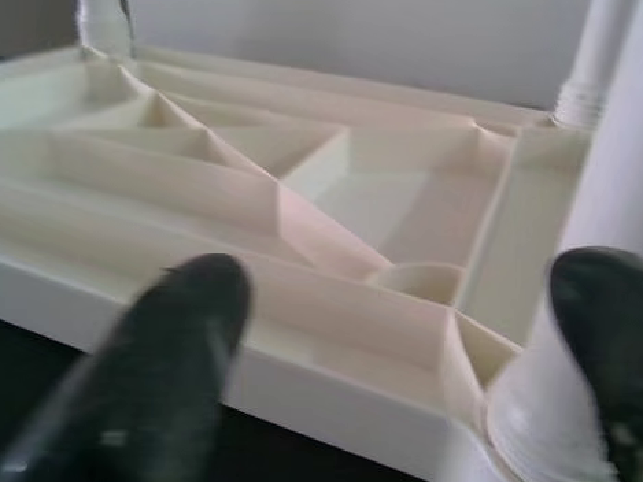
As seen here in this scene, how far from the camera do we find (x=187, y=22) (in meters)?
0.579

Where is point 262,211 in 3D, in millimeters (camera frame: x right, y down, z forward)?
(-31, -16, 295)

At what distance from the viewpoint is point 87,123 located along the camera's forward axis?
0.354 metres

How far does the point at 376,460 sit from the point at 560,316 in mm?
114

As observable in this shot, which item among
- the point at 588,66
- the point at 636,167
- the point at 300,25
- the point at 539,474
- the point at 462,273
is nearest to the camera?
the point at 636,167

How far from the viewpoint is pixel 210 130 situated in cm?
34.6

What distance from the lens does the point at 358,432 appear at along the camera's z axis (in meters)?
0.185

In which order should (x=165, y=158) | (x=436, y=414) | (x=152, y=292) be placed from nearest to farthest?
(x=152, y=292), (x=436, y=414), (x=165, y=158)

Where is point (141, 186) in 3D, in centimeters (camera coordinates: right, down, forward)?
(-10.2, -3.1, 32.2)

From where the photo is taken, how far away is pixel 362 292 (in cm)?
21.5

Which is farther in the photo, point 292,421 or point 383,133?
point 383,133

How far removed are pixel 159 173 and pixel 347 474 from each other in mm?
200

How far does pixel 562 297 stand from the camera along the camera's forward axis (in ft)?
0.307

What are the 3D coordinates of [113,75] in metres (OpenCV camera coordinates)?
(-0.173, -0.138, 0.469)

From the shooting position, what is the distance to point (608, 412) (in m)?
0.077

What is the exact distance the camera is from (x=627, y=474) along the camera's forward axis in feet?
0.233

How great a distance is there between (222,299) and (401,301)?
12.8 cm

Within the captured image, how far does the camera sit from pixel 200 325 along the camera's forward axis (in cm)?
8.0

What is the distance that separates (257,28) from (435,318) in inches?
17.61

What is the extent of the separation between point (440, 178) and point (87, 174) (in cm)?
22.0

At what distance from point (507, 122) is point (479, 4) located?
0.579 ft

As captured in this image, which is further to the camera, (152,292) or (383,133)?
(383,133)

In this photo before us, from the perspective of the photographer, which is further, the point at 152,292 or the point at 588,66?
the point at 588,66
